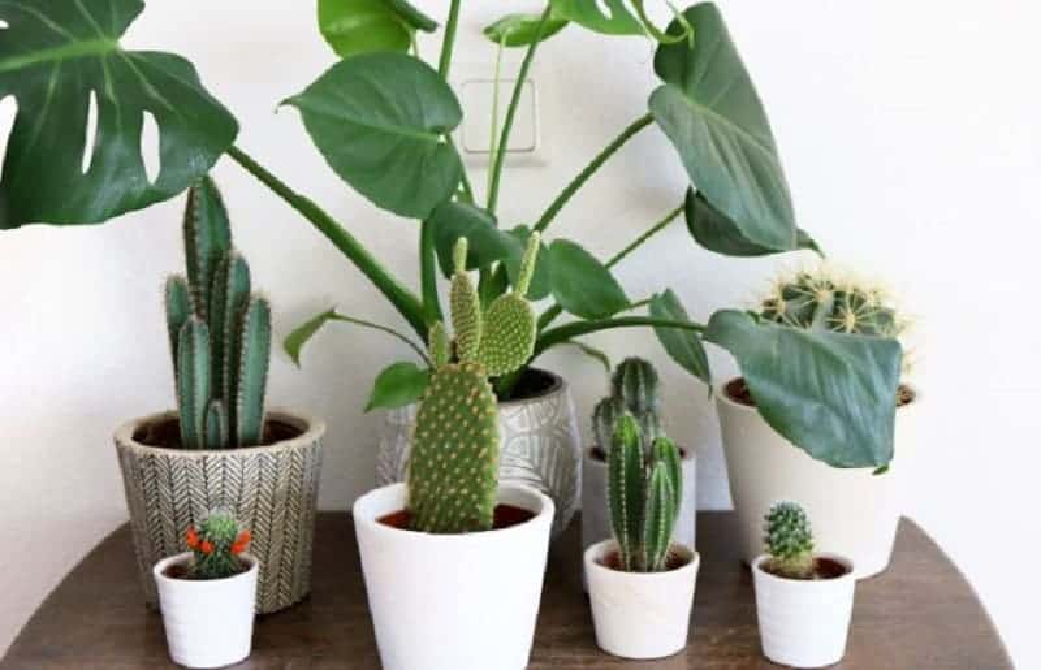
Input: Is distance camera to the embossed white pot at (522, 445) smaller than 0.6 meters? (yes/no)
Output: No.
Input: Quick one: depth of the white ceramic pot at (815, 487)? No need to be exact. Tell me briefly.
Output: Roughly 1.5 meters from the viewpoint.
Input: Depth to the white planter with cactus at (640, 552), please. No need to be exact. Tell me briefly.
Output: I'd say 1.4 meters.
